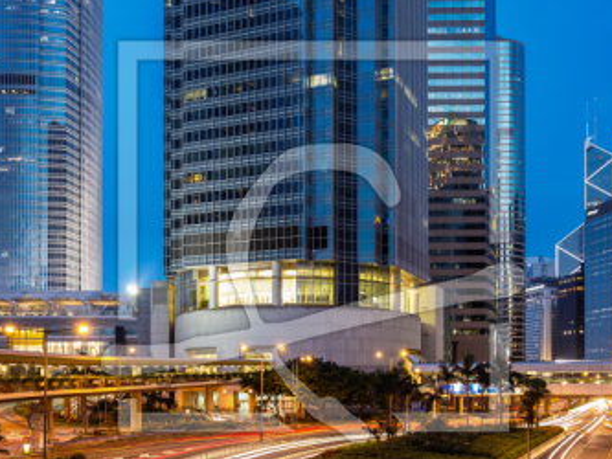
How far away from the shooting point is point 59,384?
196 feet

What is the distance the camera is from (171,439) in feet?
219

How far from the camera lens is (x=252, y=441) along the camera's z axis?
60525 mm

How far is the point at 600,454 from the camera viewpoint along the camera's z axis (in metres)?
63.1

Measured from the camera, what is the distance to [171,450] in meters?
57.3

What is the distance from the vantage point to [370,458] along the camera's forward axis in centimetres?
4077

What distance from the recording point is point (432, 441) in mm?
49238

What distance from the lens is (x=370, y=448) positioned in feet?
150

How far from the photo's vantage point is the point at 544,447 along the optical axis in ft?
212
